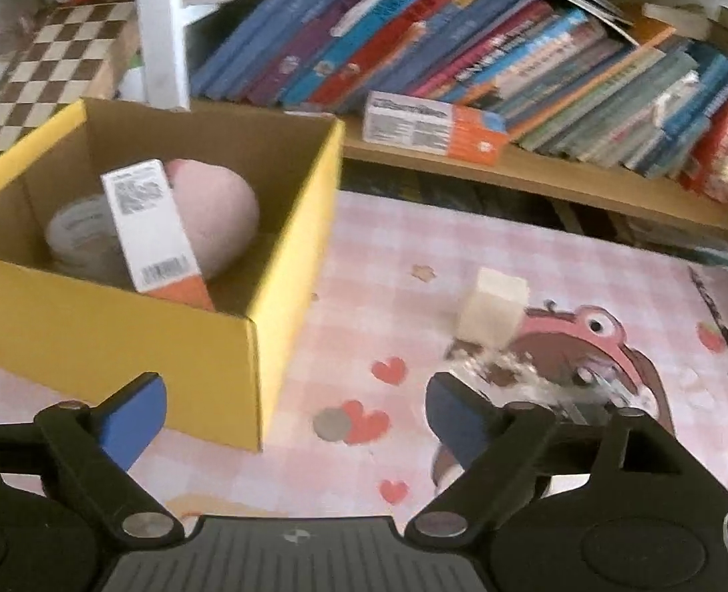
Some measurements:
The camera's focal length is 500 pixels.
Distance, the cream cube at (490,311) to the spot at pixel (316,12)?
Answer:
The distance is about 358 millimetres.
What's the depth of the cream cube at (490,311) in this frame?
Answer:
Close to 351 millimetres.
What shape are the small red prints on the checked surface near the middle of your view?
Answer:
Most of them are heart-shaped.
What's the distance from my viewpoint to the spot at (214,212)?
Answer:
Close to 350 millimetres.
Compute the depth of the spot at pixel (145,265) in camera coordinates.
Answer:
The depth is 276 millimetres.
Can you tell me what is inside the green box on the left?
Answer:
The box is yellow, not green; it holds a rounded pink item and a white and orange carton, among other things.
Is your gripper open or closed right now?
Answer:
It is open.
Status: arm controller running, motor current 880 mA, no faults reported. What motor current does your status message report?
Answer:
My status message reports a motor current of 880 mA.
